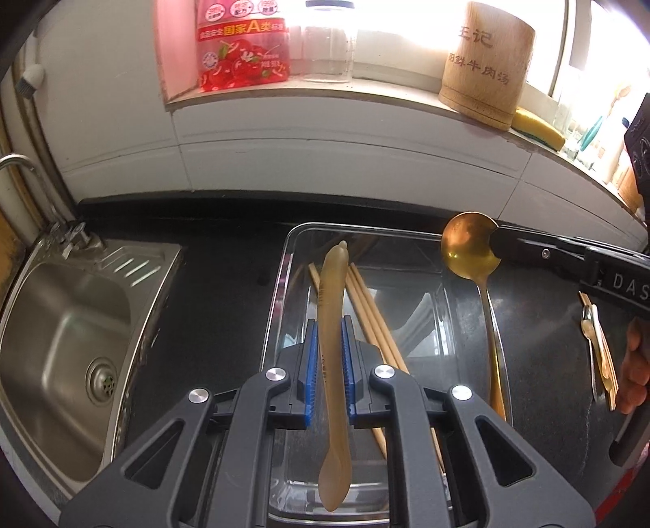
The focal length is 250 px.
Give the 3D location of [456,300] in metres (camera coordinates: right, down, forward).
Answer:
(0.153, 0.043, 0.261)

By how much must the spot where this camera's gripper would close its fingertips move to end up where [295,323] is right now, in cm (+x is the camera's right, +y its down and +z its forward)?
(-2.7, 2.1, 9.3)

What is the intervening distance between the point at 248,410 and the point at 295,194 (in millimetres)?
275

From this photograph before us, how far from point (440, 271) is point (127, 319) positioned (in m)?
0.382

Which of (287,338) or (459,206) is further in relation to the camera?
(459,206)

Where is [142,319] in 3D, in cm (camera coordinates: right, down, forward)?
(-20.1, 6.1, 21.5)

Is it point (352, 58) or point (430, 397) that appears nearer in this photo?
point (430, 397)

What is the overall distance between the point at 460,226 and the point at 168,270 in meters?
0.299

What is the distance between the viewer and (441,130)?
0.222 m

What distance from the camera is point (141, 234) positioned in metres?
0.306

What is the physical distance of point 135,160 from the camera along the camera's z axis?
26.1 cm

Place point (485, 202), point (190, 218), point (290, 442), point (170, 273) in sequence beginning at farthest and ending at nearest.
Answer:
1. point (190, 218)
2. point (485, 202)
3. point (170, 273)
4. point (290, 442)

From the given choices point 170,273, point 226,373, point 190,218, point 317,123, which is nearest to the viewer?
point 226,373

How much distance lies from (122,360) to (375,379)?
0.268 metres

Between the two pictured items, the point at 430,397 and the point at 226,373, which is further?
the point at 226,373

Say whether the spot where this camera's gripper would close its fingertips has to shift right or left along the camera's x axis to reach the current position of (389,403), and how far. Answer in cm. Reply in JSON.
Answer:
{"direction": "right", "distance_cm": 2.0}

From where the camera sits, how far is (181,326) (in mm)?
226

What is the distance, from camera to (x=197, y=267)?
27.5cm

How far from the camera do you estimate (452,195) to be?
0.287 metres

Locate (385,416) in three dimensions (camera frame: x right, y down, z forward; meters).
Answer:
(0.018, 0.047, 0.065)

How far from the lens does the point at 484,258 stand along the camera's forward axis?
13.5cm

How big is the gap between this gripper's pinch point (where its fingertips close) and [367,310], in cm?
11.8

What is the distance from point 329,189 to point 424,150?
0.410 feet

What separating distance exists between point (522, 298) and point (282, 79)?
410 mm

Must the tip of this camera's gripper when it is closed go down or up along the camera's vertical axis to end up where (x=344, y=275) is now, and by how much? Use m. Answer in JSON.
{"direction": "up", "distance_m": 0.028}

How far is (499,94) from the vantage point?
0.529 ft

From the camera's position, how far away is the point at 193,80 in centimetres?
21.9
